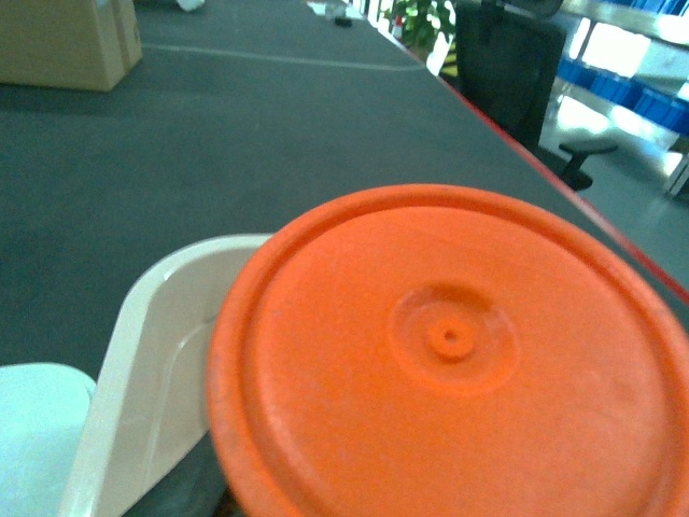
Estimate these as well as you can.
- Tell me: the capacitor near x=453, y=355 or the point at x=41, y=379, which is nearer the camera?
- the capacitor near x=453, y=355
